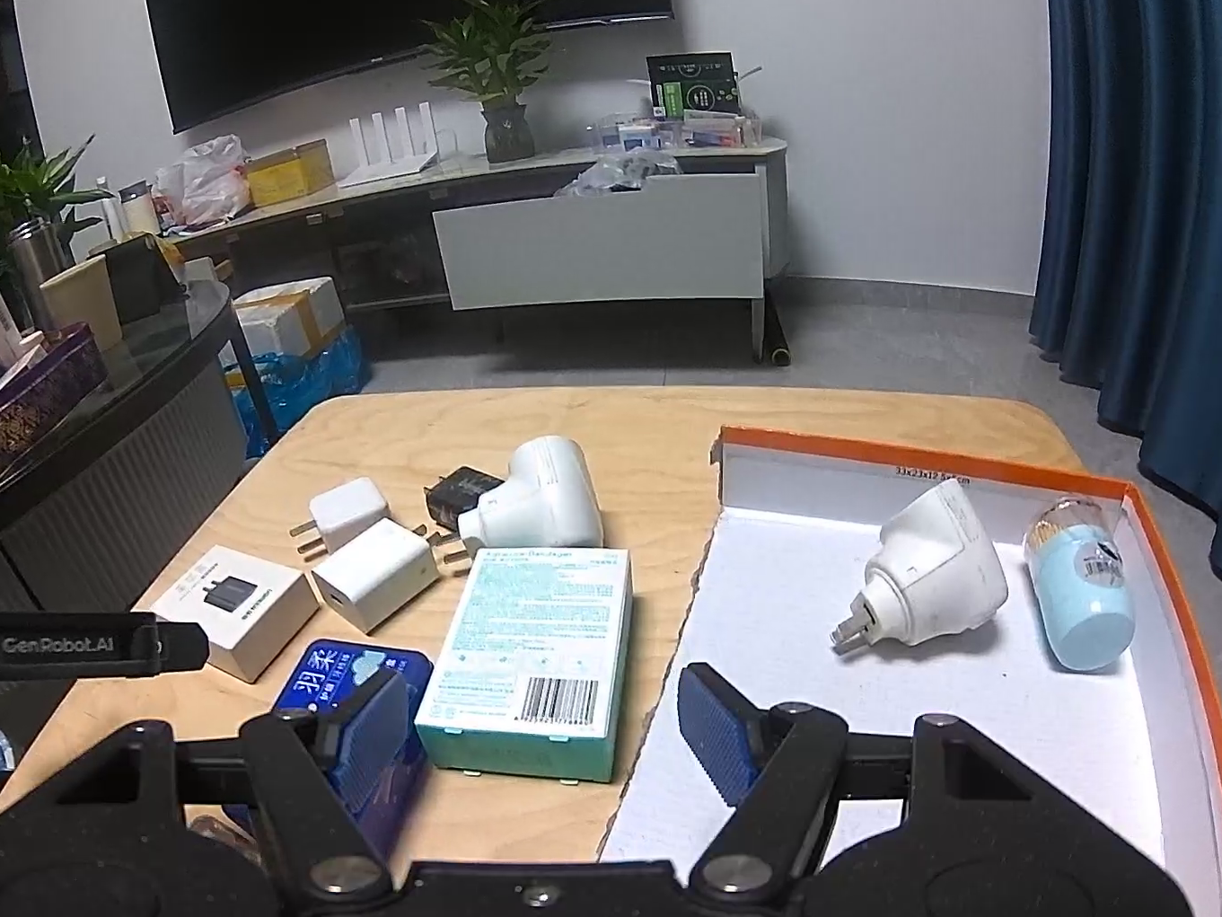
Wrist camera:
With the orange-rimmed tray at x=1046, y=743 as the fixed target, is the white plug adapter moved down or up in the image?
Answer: Down
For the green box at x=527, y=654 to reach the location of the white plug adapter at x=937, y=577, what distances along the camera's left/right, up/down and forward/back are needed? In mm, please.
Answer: 158 millimetres right; 28 millimetres up; 22 millimetres back
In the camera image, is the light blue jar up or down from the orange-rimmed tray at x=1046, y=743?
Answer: Up
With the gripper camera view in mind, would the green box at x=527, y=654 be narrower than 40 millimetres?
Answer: No
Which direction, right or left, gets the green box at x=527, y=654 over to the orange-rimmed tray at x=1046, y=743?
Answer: Right
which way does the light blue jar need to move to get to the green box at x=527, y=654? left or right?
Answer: Left
